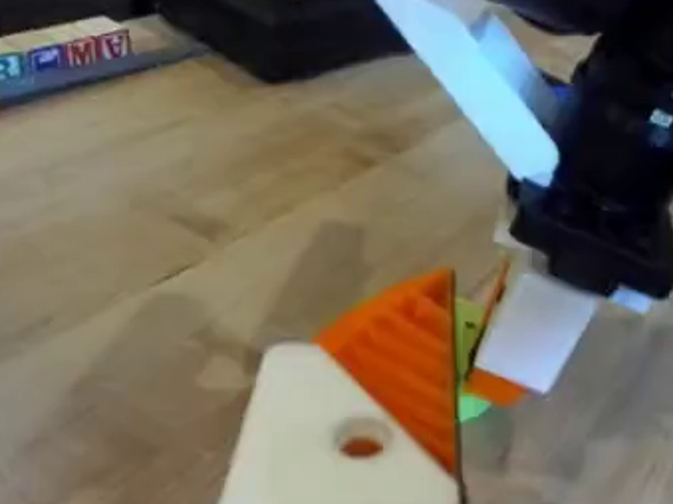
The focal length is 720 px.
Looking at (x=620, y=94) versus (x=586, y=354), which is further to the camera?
(x=586, y=354)

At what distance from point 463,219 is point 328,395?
1.300 feet

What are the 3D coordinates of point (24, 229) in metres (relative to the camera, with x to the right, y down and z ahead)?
(-0.178, -0.013, 0.449)

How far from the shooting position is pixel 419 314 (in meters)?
0.153

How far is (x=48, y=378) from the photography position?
36.1 centimetres

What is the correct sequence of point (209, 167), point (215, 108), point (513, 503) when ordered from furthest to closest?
point (215, 108) → point (209, 167) → point (513, 503)

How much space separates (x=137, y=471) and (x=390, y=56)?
1.702ft

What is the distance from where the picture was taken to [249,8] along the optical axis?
0.619 metres

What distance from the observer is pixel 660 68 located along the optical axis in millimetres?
223

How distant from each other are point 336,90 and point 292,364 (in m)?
0.544

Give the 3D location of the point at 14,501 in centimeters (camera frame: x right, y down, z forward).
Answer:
(-12.6, 9.9, 30.9)

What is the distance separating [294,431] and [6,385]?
278 mm

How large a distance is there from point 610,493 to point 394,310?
237 millimetres

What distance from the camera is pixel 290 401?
0.414 ft

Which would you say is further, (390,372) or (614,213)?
(614,213)

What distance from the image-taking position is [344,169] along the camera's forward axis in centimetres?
54.5

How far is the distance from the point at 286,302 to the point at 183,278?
0.060 m

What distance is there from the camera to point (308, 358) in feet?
0.454

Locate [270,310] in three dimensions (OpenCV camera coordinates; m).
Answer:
(-0.035, 0.033, 0.413)

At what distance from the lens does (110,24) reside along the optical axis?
62.9 cm

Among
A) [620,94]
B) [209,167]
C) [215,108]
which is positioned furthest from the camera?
[215,108]

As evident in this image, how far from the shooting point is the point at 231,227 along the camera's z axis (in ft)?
1.550

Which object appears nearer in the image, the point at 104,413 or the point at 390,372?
the point at 390,372
